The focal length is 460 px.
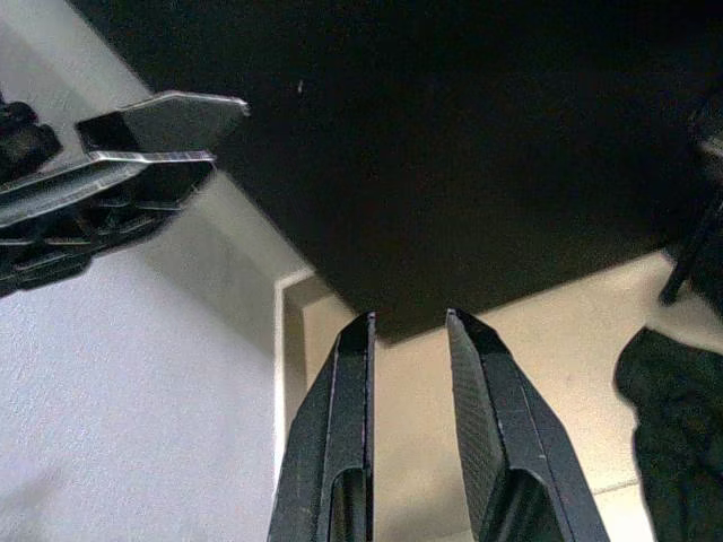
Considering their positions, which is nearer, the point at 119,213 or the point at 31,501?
the point at 119,213

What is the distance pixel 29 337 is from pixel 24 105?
0.410 metres

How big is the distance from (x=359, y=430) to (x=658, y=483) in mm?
747

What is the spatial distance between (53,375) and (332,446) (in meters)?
0.523

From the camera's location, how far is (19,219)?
0.125m

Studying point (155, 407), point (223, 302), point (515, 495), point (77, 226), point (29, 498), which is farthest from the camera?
point (223, 302)

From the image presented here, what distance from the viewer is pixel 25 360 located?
45.7 cm

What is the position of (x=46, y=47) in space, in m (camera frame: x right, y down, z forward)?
(-0.407, -0.282, 0.592)

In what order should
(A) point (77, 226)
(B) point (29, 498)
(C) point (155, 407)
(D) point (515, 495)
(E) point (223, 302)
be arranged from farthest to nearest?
(E) point (223, 302) → (C) point (155, 407) → (B) point (29, 498) → (A) point (77, 226) → (D) point (515, 495)

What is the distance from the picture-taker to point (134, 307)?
60.3 cm

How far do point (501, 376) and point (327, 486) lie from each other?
0.036 meters

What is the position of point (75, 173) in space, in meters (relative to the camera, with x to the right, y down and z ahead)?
(-0.082, -0.026, 0.130)

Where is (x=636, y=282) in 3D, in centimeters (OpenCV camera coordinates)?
(50.7, 3.2, 83.8)

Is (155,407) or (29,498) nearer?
(29,498)

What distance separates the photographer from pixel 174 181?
14.1cm

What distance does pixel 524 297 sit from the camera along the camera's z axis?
87.0cm

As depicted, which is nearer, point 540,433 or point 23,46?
point 540,433

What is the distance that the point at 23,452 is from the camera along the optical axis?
0.431 meters

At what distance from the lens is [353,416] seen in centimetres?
7.4

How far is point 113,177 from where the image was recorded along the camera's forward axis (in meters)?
0.131

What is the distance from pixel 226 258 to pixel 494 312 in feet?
1.724

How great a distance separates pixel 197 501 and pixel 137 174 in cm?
59.1

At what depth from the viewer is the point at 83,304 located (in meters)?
0.531
